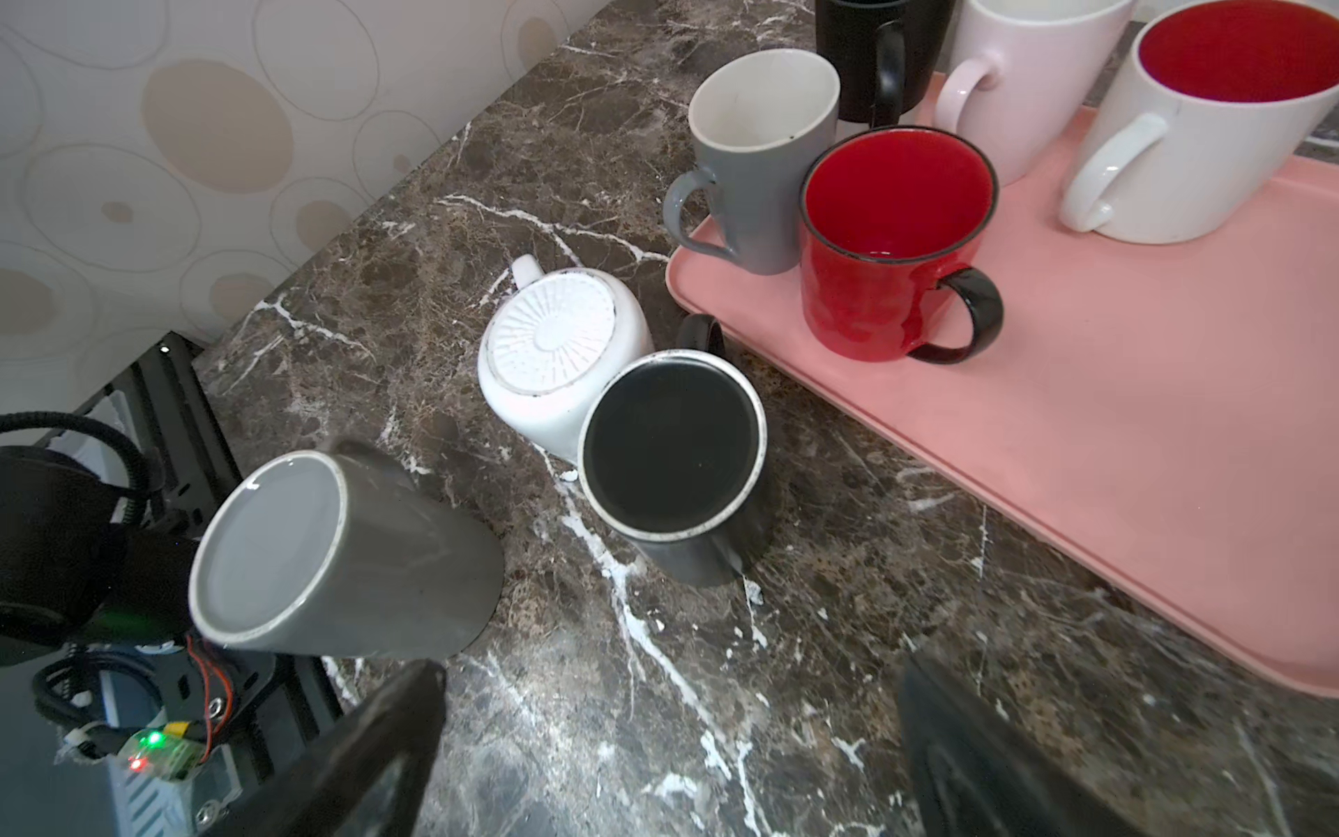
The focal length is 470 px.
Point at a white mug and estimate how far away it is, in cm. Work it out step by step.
Pixel: (565, 335)
Endpoints: (504, 420), (606, 273)
Apparent span = √((606 - 504)² + (420 - 273)²) = 179 px
Real span ≈ 8.9 cm
Distance = focal length × real span / apparent span = 470 × 8.9 / 179 = 23.4 cm
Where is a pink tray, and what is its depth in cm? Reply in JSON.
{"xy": [1141, 420], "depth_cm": 23.7}
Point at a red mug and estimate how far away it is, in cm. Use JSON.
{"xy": [899, 193], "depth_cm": 26.3}
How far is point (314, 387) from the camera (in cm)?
39.8
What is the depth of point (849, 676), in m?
0.222
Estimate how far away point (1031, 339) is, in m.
0.268
